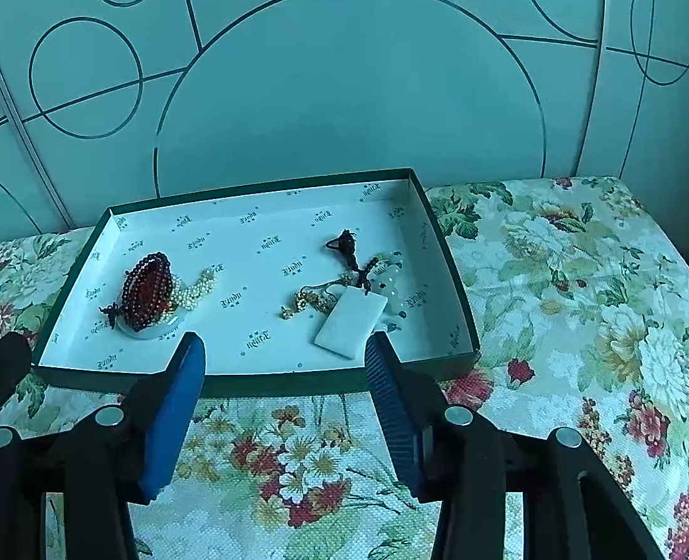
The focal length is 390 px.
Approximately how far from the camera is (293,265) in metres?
0.339

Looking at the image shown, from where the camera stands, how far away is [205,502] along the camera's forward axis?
7.96 inches

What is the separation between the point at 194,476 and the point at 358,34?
1.303ft

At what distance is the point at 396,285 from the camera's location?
1.039 ft

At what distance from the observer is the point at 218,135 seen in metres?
0.385

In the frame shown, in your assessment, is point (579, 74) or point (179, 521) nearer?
point (179, 521)

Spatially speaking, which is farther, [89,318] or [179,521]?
[89,318]

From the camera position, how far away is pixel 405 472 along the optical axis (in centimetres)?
8.0

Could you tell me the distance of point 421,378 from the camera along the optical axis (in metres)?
0.098

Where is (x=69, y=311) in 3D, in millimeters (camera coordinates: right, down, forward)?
(-246, 34, 287)

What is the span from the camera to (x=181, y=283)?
0.318 meters

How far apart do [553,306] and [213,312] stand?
28.4cm

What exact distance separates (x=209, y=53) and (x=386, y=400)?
362 mm

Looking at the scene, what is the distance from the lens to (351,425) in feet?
0.787

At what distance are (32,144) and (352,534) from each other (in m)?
0.528

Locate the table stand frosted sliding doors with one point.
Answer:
(348, 91)

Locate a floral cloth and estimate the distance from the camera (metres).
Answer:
[599, 343], 0.263 metres

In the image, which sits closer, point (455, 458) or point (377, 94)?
point (455, 458)

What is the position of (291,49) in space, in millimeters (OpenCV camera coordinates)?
(-46, -223, 327)
